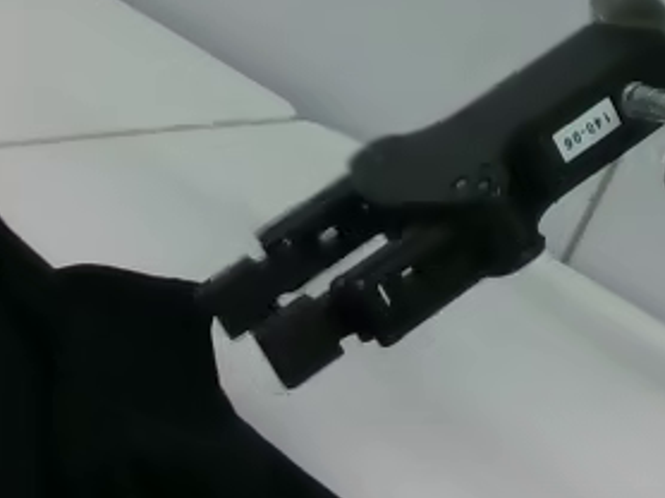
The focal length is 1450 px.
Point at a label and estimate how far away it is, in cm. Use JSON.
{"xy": [599, 120], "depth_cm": 44.1}
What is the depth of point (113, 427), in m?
0.445
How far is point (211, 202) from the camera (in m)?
0.689
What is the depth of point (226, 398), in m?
0.489
